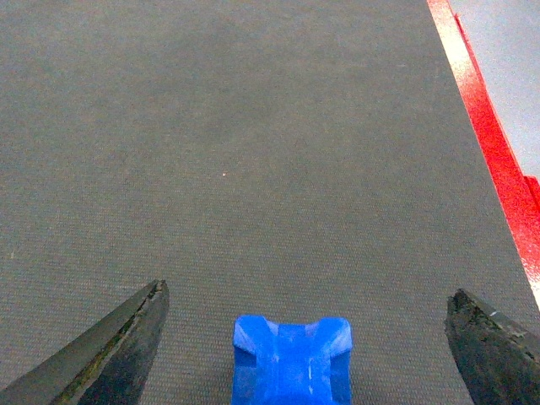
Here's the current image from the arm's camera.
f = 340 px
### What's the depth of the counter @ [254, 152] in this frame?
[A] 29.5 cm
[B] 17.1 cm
A

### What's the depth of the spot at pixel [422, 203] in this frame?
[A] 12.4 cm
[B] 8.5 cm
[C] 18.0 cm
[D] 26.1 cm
D

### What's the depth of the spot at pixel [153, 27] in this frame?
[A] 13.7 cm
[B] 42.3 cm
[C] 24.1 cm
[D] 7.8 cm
B

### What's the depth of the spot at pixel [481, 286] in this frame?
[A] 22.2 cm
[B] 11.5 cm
A

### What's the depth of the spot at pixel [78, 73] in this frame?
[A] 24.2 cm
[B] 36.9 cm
B

